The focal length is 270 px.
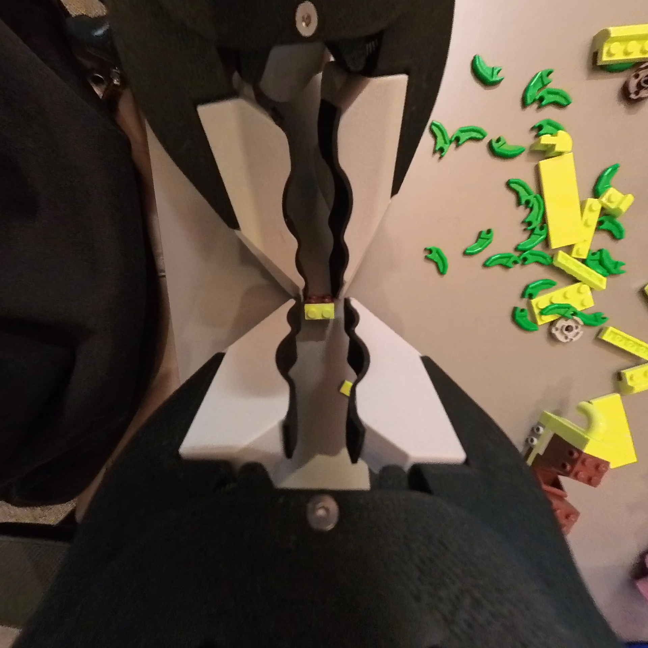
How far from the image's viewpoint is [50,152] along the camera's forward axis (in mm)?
133

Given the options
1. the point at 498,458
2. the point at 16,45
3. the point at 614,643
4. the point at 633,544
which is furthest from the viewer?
the point at 633,544

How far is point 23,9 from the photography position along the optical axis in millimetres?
140

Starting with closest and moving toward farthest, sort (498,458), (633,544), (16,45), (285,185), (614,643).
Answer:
1. (614,643)
2. (498,458)
3. (285,185)
4. (16,45)
5. (633,544)

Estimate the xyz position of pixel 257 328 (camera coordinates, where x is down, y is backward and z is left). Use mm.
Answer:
(2, -107, 26)

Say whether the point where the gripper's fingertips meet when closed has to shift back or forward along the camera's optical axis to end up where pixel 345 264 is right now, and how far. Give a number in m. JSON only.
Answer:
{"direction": "back", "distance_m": 0.020}

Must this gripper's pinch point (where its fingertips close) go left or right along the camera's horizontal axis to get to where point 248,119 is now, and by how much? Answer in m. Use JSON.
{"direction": "left", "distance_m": 0.023}

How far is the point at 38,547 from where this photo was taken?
231 millimetres

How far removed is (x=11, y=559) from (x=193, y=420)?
1.119 ft

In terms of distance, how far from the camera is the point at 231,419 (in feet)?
0.233

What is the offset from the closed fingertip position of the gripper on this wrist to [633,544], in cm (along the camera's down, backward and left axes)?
(16.4, -3.2, -21.0)

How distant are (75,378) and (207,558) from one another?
0.505 feet

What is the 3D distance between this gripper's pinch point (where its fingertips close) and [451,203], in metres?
0.092

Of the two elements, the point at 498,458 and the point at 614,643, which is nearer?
the point at 614,643

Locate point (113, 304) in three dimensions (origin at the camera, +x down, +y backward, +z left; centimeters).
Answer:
(-1.1, -14.8, 11.5)

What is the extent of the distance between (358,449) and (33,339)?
0.545 feet

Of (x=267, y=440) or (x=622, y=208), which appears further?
(x=622, y=208)

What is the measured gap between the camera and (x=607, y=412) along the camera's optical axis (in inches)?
6.63

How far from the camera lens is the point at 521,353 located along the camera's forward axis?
6.64 inches

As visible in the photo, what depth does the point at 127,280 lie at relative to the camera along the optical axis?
0.154 metres

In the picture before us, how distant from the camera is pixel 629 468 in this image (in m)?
0.176

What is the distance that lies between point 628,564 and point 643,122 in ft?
0.915

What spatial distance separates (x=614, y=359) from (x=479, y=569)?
19.8 centimetres

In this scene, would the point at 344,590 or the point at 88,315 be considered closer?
the point at 344,590

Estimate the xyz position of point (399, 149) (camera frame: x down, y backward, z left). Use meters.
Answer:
(-0.065, -0.101, -0.028)

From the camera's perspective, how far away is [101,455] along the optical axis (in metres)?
0.207

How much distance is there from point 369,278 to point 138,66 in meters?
0.128
